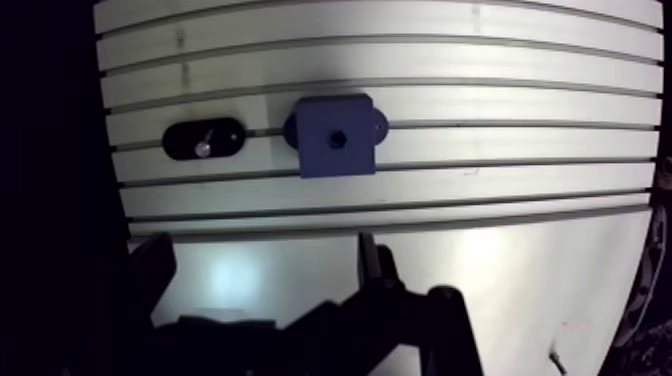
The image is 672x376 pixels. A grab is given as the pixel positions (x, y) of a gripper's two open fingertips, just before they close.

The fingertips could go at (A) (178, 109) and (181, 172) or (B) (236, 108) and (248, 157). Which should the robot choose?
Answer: A

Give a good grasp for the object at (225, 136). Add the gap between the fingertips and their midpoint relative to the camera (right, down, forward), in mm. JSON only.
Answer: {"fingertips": [[199, 115], [211, 175]], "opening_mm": 71, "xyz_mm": [-144, -60, 416]}

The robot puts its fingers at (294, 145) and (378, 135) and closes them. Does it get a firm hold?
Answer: Yes

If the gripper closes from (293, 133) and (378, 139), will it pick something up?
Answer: Yes

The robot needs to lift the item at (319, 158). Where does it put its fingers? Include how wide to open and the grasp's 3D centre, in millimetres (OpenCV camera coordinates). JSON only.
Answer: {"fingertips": [[293, 136], [379, 131]], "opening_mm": 90, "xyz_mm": [4, -67, 396]}

